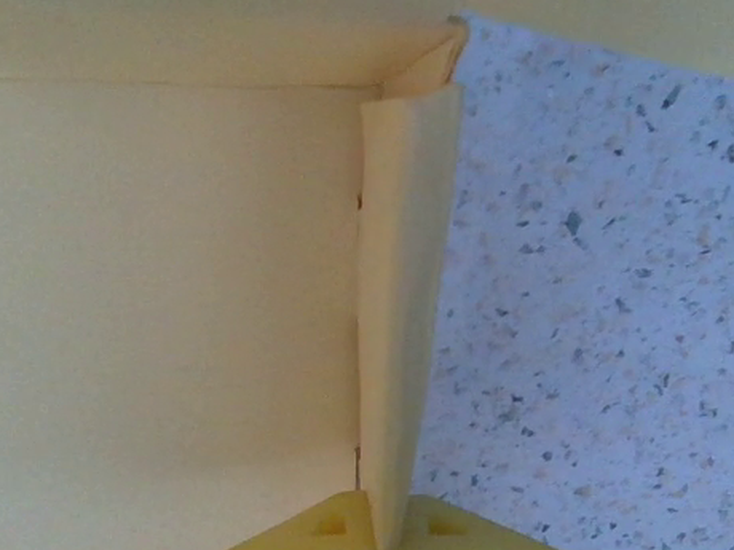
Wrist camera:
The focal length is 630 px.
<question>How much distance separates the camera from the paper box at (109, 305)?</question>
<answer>9.2 cm</answer>
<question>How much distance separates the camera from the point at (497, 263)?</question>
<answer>11.1 cm</answer>
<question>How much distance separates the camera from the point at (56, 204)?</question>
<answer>8.7 cm</answer>
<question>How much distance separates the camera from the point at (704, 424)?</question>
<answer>13.2 cm</answer>
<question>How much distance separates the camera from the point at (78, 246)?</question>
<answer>8.9 cm</answer>
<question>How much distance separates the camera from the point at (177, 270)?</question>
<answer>9.3 cm</answer>
